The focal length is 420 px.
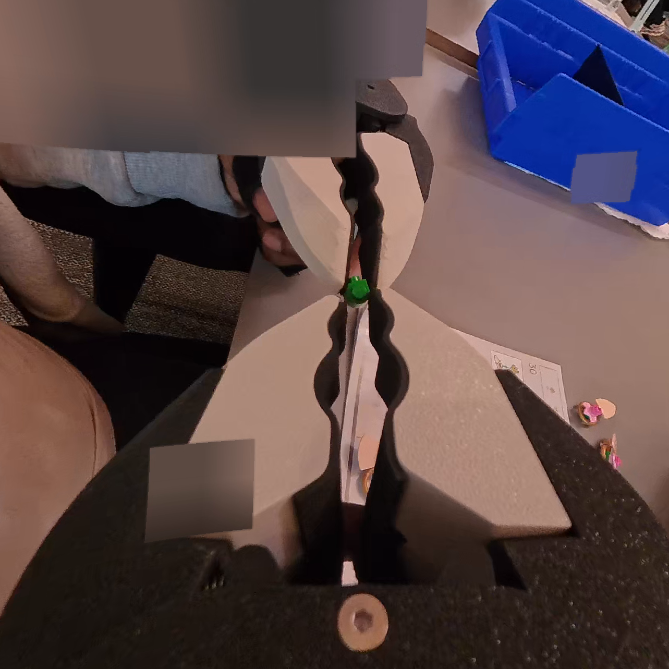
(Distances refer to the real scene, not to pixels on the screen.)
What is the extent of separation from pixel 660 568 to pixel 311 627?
0.159 ft

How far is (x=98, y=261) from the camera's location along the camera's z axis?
1.374 ft

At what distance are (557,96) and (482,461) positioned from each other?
0.425 meters

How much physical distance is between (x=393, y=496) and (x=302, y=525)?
0.016 meters

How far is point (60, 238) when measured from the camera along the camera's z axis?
0.994 metres

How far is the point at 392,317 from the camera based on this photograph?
111mm

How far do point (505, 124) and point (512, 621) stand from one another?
1.512 feet

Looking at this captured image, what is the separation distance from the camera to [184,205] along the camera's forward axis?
1.039ft

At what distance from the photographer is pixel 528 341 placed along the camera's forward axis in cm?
33.2

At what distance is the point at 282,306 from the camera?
0.272 meters

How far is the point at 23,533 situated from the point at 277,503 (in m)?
0.208

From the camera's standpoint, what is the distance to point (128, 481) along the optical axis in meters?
0.072

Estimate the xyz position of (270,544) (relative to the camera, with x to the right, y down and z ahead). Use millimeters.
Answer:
(-10, 33, 67)

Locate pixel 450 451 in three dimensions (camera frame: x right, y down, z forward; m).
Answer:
(0.021, 0.021, 0.074)

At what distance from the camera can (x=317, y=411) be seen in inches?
3.28

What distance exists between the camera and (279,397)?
0.087 m

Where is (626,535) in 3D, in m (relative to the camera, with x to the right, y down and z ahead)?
(0.044, 0.030, 0.059)
